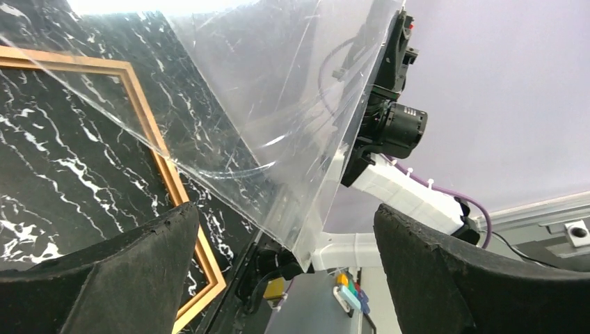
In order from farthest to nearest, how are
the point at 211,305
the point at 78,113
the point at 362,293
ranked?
the point at 362,293 → the point at 211,305 → the point at 78,113

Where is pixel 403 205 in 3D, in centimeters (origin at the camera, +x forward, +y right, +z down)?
(47.9, 18.1, 5.7)

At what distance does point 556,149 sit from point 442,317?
772 millimetres

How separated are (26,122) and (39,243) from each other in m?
0.155

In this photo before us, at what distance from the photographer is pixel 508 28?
0.571 m

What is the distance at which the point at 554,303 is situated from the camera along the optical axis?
0.161 feet

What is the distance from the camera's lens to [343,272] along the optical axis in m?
0.991

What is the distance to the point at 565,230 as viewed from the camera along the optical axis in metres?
0.642

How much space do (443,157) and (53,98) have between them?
0.762m

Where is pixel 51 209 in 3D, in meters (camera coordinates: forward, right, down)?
(0.368, -0.295, 0.048)

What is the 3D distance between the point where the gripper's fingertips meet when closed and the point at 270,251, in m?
0.518

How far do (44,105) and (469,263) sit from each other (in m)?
0.510

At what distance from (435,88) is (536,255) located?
423 millimetres

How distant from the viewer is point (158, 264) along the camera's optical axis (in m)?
0.103

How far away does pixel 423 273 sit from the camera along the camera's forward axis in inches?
3.64

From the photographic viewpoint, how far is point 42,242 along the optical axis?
35.0cm

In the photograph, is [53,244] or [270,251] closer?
[53,244]

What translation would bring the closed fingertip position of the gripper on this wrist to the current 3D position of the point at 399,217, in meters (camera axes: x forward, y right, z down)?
(-0.033, 0.045, 0.001)

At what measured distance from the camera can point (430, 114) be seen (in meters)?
0.681

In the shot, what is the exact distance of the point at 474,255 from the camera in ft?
0.264

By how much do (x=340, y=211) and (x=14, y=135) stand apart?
757 millimetres

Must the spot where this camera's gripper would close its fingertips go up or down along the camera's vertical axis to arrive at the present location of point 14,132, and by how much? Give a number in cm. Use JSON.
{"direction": "up", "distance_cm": 6.3}

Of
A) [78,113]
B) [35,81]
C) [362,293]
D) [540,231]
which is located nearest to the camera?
[35,81]

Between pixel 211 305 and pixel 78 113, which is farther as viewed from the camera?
pixel 211 305

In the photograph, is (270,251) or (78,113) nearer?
(78,113)

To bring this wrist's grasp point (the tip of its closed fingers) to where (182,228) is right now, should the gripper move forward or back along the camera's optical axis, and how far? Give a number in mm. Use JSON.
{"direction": "back", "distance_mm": 25}

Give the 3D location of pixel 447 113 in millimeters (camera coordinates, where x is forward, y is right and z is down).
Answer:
(670, 353, -126)
